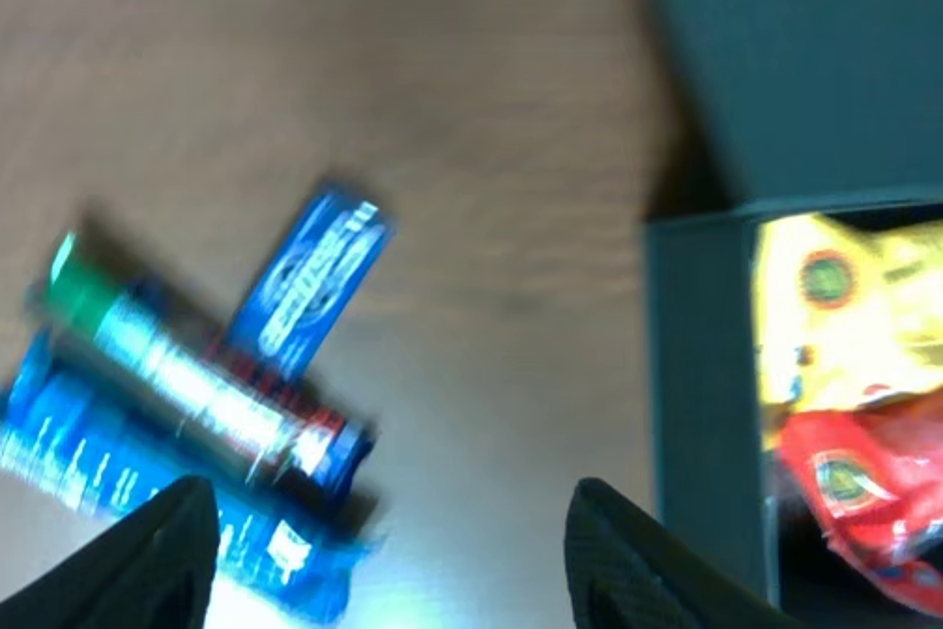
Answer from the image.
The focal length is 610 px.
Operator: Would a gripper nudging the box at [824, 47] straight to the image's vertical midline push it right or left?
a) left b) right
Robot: a
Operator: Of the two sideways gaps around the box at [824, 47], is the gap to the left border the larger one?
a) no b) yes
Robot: b
